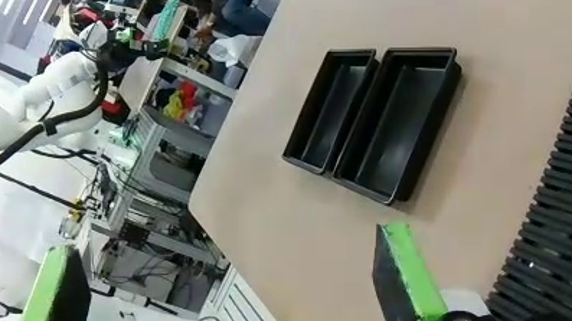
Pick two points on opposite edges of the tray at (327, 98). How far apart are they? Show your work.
Real size ≈ 19.0 cm
Edges: (304, 167), (356, 50)
Size in the image = √((356 - 304)² + (167 - 50)²) = 128 px
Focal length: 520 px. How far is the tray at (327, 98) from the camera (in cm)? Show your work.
Depth = focal length · real size / size in the image = 520 · 19.0 / 128 = 77.2 cm
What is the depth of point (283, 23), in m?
1.165
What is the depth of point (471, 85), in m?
0.541
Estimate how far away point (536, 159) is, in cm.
42.0
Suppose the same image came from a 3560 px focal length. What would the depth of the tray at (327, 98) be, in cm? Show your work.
Depth = focal length · real size / size in the image = 3560 · 19.0 / 128 = 528.4 cm
